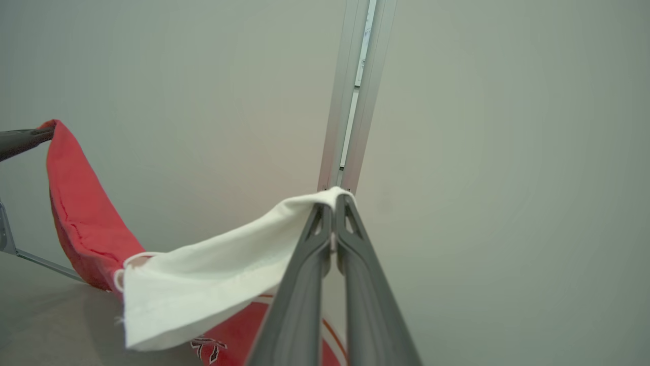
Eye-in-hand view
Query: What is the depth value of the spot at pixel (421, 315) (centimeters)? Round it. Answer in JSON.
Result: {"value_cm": 54}
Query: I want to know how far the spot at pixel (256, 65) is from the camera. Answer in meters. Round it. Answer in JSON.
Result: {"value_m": 0.46}
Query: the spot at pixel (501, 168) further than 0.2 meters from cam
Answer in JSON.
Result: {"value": true}
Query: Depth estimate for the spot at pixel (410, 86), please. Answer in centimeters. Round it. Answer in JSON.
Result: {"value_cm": 43}
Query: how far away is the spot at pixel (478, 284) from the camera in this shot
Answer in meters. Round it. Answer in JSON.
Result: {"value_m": 0.50}
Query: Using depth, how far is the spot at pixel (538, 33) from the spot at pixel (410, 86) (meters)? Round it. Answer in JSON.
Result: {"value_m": 0.21}
